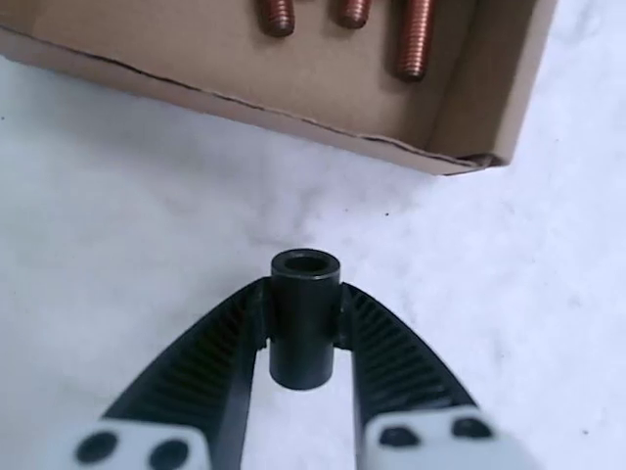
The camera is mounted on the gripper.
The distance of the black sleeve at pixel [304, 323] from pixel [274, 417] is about 0.051 metres.
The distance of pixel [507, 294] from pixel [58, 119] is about 0.165 metres.
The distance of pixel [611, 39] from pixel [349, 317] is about 0.139 metres.
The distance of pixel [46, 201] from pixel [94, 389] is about 0.065 metres.
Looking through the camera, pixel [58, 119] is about 0.147 metres away.
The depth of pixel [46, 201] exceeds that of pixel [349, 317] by 0.028 metres.
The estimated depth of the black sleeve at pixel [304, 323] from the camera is 0.123 metres.
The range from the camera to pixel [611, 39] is 0.158 metres.
